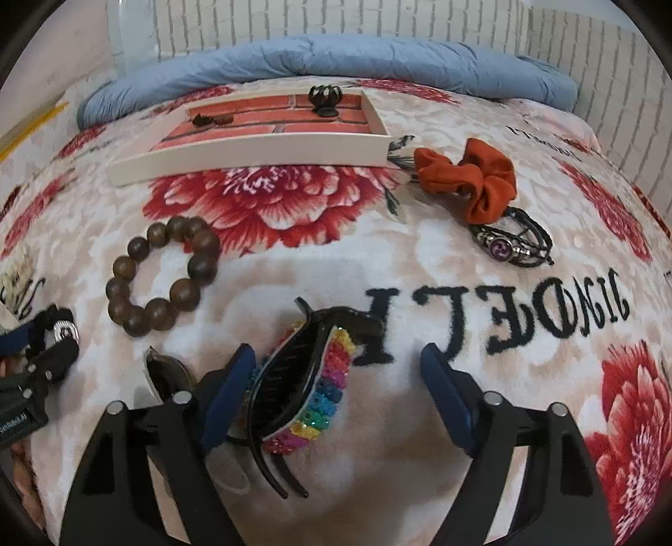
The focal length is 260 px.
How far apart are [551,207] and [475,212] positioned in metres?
0.149

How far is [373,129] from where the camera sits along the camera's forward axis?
27.7 centimetres

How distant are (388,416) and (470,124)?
1.496 ft

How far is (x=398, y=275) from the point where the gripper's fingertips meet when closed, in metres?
0.057

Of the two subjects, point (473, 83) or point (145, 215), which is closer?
point (145, 215)

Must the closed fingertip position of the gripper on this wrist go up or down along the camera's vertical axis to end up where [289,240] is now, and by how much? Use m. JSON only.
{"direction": "up", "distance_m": 0.059}

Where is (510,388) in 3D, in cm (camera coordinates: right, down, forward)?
(9.1, 5.9, 10.3)

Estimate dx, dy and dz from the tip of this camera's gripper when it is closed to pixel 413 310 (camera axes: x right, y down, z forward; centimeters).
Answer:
(4.0, -1.7, 0.7)

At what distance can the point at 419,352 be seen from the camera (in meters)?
0.120

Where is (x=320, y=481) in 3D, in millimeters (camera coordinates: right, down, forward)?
(-6, 81, 78)

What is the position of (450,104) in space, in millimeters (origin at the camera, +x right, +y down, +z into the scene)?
(259, -388, 451)

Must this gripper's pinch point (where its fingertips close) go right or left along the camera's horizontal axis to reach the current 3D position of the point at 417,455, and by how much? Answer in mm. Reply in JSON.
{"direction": "right", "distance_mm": 33}

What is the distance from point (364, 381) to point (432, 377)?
31mm

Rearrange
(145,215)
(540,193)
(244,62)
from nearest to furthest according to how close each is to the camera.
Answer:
(145,215)
(540,193)
(244,62)

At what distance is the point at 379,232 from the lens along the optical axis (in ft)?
0.586

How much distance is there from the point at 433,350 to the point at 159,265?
18.0 cm

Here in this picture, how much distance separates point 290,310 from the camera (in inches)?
5.38

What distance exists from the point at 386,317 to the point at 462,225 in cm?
11.2

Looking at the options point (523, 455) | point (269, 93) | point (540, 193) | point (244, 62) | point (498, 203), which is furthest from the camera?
point (244, 62)

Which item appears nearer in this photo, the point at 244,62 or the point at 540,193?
the point at 540,193

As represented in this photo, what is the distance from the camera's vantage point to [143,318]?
4.52 inches

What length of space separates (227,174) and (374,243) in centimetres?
16.1

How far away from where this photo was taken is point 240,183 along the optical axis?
8.36 inches

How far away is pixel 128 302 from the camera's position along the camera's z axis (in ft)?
0.398

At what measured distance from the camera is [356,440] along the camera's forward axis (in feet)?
0.300

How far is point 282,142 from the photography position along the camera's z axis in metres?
0.208

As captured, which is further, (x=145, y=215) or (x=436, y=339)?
(x=145, y=215)
